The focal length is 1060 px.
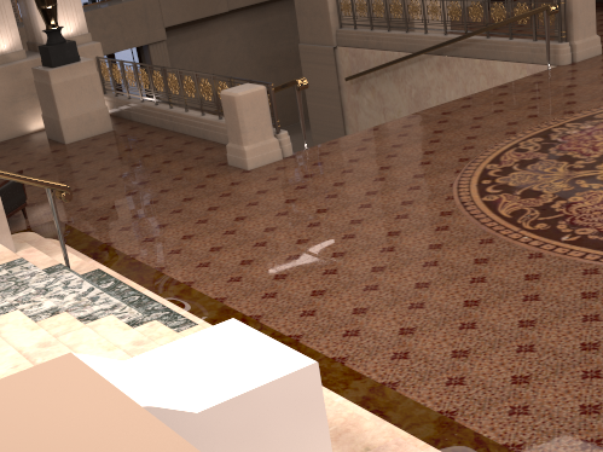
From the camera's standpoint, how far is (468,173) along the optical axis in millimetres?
10323

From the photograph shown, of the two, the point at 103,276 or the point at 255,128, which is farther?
the point at 255,128

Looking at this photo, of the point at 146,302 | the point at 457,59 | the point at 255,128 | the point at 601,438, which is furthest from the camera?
the point at 457,59

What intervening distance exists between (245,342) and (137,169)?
736cm

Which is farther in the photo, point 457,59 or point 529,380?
point 457,59

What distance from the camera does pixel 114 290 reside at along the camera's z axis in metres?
8.35

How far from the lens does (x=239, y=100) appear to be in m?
11.5

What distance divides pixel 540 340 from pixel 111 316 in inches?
110

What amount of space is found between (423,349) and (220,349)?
6.32 ft

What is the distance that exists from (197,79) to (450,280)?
627cm

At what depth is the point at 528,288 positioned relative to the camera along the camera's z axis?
7529 millimetres

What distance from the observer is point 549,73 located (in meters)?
13.7

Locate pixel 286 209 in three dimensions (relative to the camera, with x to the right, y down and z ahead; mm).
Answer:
(-138, -144, 10123)

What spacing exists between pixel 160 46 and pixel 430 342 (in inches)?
698

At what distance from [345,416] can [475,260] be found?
2673 millimetres

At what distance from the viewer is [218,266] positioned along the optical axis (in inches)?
352

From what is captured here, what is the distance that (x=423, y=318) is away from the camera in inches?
288

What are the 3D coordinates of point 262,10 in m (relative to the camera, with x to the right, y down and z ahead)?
(-0.91, -4.89, 25.50)

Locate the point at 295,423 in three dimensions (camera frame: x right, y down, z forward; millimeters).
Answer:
(-28, 946, 5053)

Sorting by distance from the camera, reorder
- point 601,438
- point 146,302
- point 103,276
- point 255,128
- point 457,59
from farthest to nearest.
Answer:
point 457,59 > point 255,128 > point 103,276 > point 146,302 > point 601,438

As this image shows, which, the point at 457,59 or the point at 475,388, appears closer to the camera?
the point at 475,388

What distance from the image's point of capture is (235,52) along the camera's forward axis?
25292 mm

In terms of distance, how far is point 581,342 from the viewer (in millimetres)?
6614
